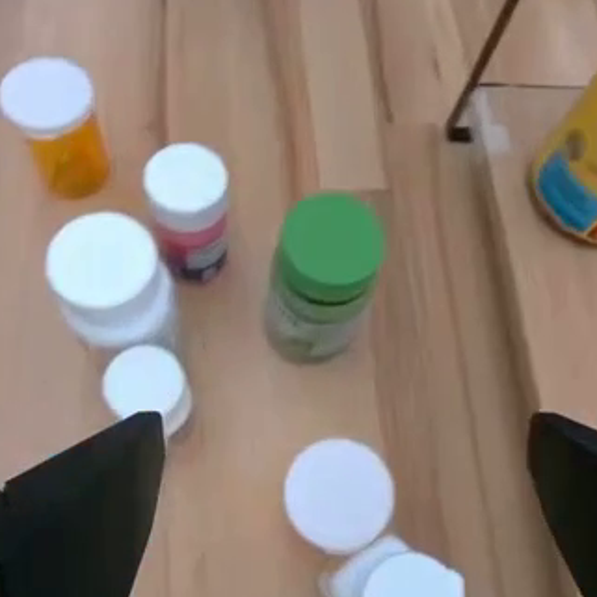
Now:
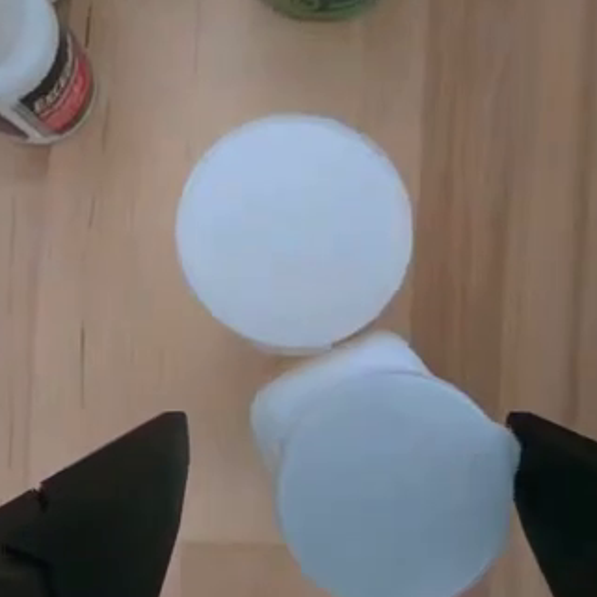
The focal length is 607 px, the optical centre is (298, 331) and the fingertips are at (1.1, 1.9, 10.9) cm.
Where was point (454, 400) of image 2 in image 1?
[430, 563]
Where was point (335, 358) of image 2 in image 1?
[366, 551]
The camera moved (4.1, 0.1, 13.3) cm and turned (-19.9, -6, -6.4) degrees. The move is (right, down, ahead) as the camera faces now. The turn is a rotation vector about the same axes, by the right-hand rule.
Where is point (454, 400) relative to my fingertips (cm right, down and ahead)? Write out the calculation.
Match in image 1: (430, 563)
Lens distortion: small
With the camera's turn undone = (430, 563) rotated by (19.9, 6, 6.4) degrees = (473, 361)
Shift in y = 361 - 400 = -39 px
Pixels from centre = 361 - 331 = 30 px
Depth = (focal length * move down - pixels from centre * move ahead) / shift = (607 * 0.1 - 30 * 13.3) / (-39) = (60.7 - 399) / (-39) = -338.3 / (-39) = 8.7 cm
Right of the camera = (x - centre x) * depth / focal length = (454 - 298) * 8.7 / 607 = 2.2 cm
Down from the camera = (y - centre y) * depth / focal length = (400 - 331) * 8.7 / 607 = 1.0 cm
From the fingertips = (right, down, depth) - fingertips = (2.2, 1.0, 8.7) - (1.1, 1.9, 10.9) = (1.1, -0.9, -2.2) cm
Would the fingertips close on that exact spot? maybe
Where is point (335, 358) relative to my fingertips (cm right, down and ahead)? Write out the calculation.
Match in image 1: (366, 551)
Lens distortion: small
With the camera's turn undone = (366, 551) rotated by (19.9, 6, 6.4) degrees = (413, 342)
Shift in x = 413 - 335 = 78 px
Pixels from centre = 413 - 298 = 115 px
Depth = (focal length * move right - pixels from centre * move ahead) / shift = (607 * 4.1 - 115 * 13.3) / 78 = (2488.7 - 1529.5) / 78 = 959.2 / 78 = 12.3 cm
Right of the camera = (x - centre x) * depth / focal length = (335 - 298) * 12.3 / 607 = 0.7 cm
Down from the camera = (y - centre y) * depth / focal length = (358 - 331) * 12.3 / 607 = 0.5 cm
From the fingertips = (right, down, depth) - fingertips = (0.7, 0.5, 12.3) - (1.1, 1.9, 10.9) = (-0.4, -1.4, 1.4) cm
Would the fingertips close on that exact spot? no
